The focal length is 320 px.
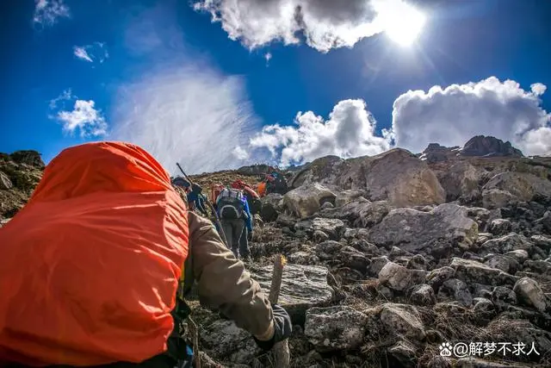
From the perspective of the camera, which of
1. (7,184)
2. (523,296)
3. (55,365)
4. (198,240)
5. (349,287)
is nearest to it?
(55,365)

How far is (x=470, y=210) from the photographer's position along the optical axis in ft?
37.8

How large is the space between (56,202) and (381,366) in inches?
163

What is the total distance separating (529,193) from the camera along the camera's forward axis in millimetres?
13445

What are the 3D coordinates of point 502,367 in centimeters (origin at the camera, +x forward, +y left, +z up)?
(344, -246, -199)

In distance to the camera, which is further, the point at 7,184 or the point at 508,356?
the point at 7,184

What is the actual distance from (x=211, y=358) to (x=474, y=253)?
7.49m

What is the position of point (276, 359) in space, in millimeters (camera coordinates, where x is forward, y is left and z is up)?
(3354, -14, -1856)

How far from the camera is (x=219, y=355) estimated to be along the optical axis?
14.0 feet

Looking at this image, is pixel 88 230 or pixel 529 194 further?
pixel 529 194

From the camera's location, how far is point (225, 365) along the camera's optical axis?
4062mm

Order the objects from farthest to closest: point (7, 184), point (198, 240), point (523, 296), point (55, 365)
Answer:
point (7, 184) > point (523, 296) > point (198, 240) > point (55, 365)

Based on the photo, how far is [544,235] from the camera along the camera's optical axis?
9.08 meters

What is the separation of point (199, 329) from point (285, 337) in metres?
3.01

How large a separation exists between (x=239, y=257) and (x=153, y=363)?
25.4 feet

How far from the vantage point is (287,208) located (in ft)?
51.0

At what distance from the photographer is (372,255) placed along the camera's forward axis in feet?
28.3

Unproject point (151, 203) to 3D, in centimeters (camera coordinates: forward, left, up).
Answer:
(159, 62, -10)

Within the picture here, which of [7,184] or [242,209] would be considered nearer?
[242,209]

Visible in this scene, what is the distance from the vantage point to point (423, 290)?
5.59m

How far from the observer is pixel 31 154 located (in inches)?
758

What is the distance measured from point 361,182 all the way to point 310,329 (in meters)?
14.1

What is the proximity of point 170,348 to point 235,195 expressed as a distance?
7.32m
